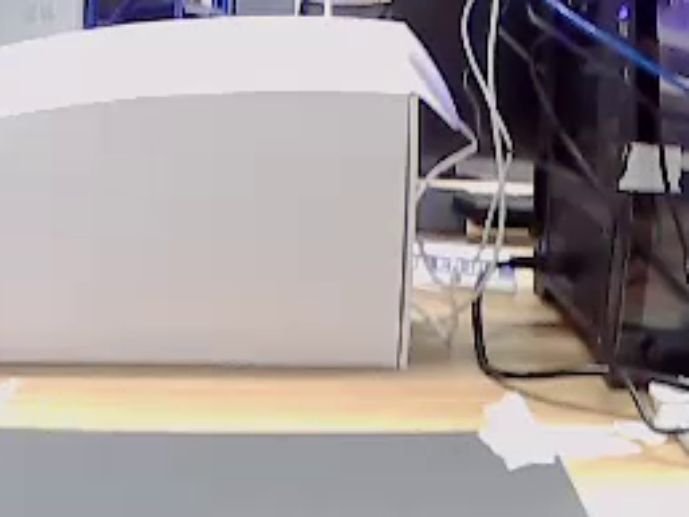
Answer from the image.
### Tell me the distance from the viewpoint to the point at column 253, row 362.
53.4 cm

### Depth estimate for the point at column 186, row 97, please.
47.2 cm

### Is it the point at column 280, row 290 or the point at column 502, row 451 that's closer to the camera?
The point at column 502, row 451

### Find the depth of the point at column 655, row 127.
43.7 cm

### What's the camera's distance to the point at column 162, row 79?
48.0 cm

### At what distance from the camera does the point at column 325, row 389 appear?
49.9 cm

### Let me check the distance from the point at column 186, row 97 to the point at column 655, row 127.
30.0 cm

